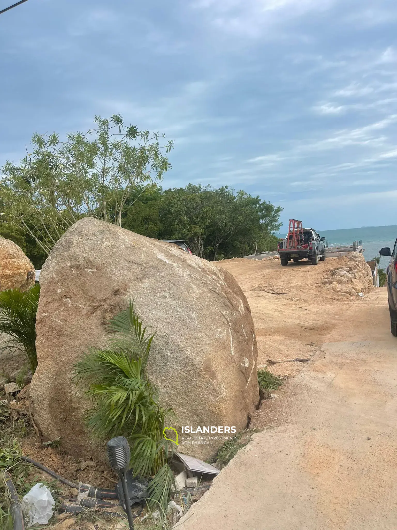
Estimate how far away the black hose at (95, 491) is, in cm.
402.0
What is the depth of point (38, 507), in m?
3.71
